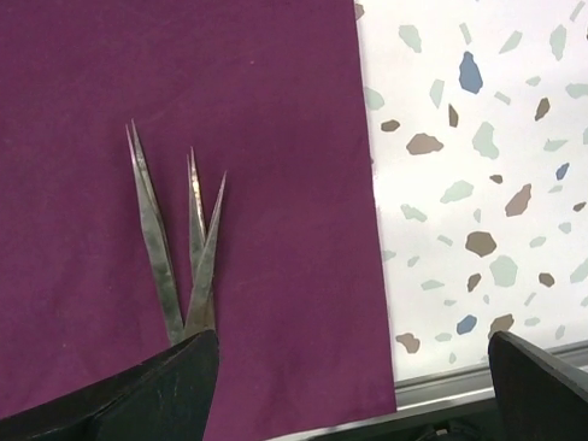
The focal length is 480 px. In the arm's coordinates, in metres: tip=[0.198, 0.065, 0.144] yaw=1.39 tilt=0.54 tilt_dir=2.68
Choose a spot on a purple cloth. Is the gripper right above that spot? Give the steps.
Purple cloth: at (247, 77)
Going straight down, the gripper lands at: (317, 236)
Error right in the image ≈ -0.033 m
Error up in the image ≈ 0.084 m
Image right, in the arm's axes = (cos(yaw), sin(yaw)) = (cos(1.39), sin(1.39)) = (0.180, 0.984)
Image up, in the arm's axes = (-sin(yaw), cos(yaw)) = (-0.984, 0.180)
Move = error right × image right + error up × image up = -0.033 × (0.180, 0.984) + 0.084 × (-0.984, 0.180) = (-0.089, -0.017) m
Goal = tip + move = (0.198, 0.065) + (-0.089, -0.017) = (0.109, 0.048) m
Length of the move = √((-0.089)² + (-0.017)²) = 0.091 m
Lined up (within 0.02 m)? 0.091 ≥ 0.02, so no
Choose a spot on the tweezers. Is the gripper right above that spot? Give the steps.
Tweezers: at (199, 321)
Going straight down, the gripper lands at: (317, 236)
Error right in the image ≈ -0.071 m
Error up in the image ≈ -0.046 m
Image right, in the arm's axes = (cos(yaw), sin(yaw)) = (cos(1.39), sin(1.39)) = (0.180, 0.984)
Image up, in the arm's axes = (-sin(yaw), cos(yaw)) = (-0.984, 0.180)
Move = error right × image right + error up × image up = -0.071 × (0.180, 0.984) + (-0.046) × (-0.984, 0.180) = (0.032, -0.078) m
Goal = tip + move = (0.198, 0.065) + (0.032, -0.078) = (0.230, -0.013) m
Length of the move = √(0.032² + (-0.078)²) = 0.084 m
Lined up (within 0.02 m)? 0.084 ≥ 0.02, so no
